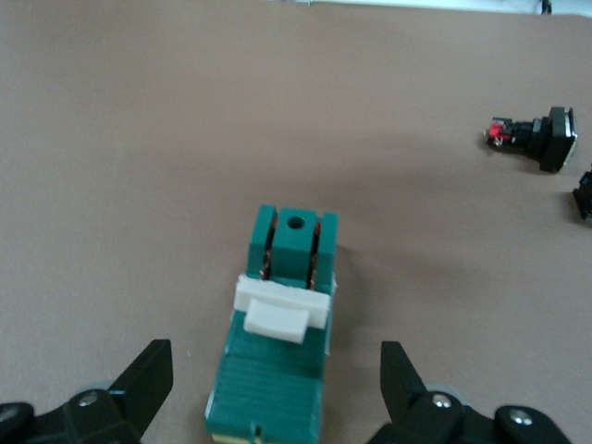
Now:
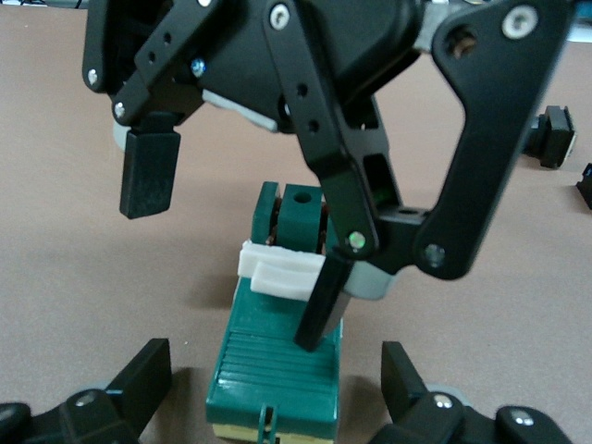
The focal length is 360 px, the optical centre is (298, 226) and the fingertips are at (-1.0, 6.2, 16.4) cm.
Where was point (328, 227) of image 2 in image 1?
[318, 253]
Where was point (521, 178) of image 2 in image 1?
[518, 184]
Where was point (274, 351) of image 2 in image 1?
[265, 374]
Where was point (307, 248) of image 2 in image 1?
[299, 275]
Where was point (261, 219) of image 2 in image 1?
[257, 245]
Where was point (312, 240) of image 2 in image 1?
[303, 266]
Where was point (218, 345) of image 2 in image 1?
[218, 354]
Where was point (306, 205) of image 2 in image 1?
[299, 232]
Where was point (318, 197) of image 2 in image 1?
[311, 222]
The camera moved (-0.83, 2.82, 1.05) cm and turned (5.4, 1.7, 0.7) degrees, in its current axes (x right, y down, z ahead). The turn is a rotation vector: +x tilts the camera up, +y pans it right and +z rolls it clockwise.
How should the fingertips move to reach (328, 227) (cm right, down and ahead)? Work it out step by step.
Match in image 1: (318, 253)
Lens distortion: small
With the camera's turn undone = (318, 253) rotated by (-5.4, -1.7, -0.7) degrees = (308, 287)
Parallax in y = 287 − 227 = 60 px
Pixels from centre = 287 − 226 = 61 px
Depth = (focal length × move down − pixels from centre × move ahead) ÷ parallax = (360 × 2.82 − 61 × 1.05) ÷ 60 = (1015.2 − 64.05) ÷ 60 = 951.15 ÷ 60 = 15.9 cm
Right of the camera = (x − centre x) × depth ÷ focal length = (328 − 298) × 15.9 ÷ 360 = 1.3 cm
Down from the camera = (y − centre y) × depth ÷ focal length = (227 − 226) × 15.9 ÷ 360 = 0.0 cm
Offset = (right, down, depth) − fingertips = (1.3, 0.0, 15.9) − (-1.0, 6.2, 16.4) = (2.3, -6.2, -0.5) cm
Between the fingers? no
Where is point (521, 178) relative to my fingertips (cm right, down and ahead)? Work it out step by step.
Match in image 1: (518, 184)
Lens distortion: small
With the camera's turn undone = (518, 184) rotated by (-5.4, -1.7, -0.7) degrees = (502, 216)
Parallax in y = 216 − 178 = 38 px
Pixels from centre = 216 − 226 = -10 px
Depth = (focal length × move down − pixels from centre × move ahead) ÷ parallax = (360 × 2.82 − (-10) × 1.05) ÷ 38 = (1015.2 − (-10.5)) ÷ 38 = 1025.7 ÷ 38 = 27.0 cm
Right of the camera = (x − centre x) × depth ÷ focal length = (521 − 298) × 27.0 ÷ 360 = 16.7 cm
Down from the camera = (y − centre y) × depth ÷ focal length = (178 − 226) × 27.0 ÷ 360 = -3.6 cm
Offset = (right, down, depth) − fingertips = (16.7, -3.6, 27.0) − (-1.0, 6.2, 16.4) = (17.7, -9.8, 10.6) cm
Between the fingers? no
